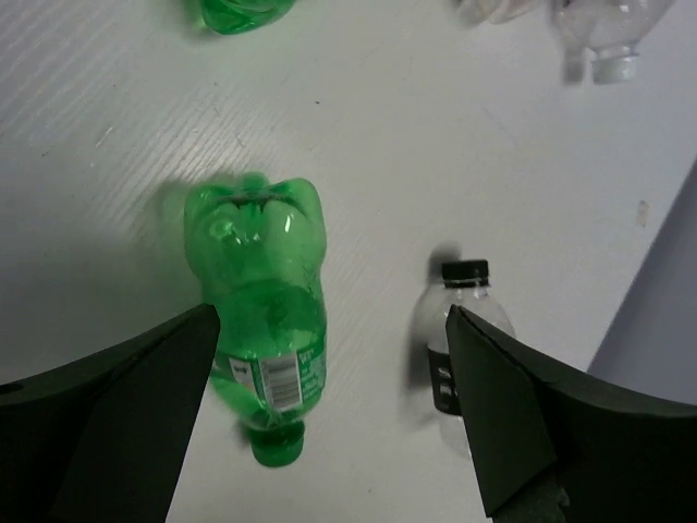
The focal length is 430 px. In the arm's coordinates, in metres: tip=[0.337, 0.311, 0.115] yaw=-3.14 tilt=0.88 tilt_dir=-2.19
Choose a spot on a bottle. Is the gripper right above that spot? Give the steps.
Bottle: pixel (255, 236)
Going straight down, the gripper lands at: (286, 293)
Offset right in the picture ≈ -0.013 m
Offset up in the picture ≈ 0.025 m
Picture right, in the arm's axes = (cos(yaw), sin(yaw)) = (cos(-3.14), sin(-3.14)) = (-1.000, -0.002)
Picture up, in the arm's axes = (-sin(yaw), cos(yaw)) = (0.002, -1.000)
Move = offset right · picture right + offset up · picture up = -0.013 · (-1.000, -0.002) + 0.025 · (0.002, -1.000) = (0.013, -0.025) m
New position = tip + move = (0.337, 0.311) + (0.013, -0.025) = (0.350, 0.286) m
Length of the move = √(0.013² + (-0.025)²) = 0.028 m
Lined up (within 0.02 m)? 0.028 ≥ 0.02, so no
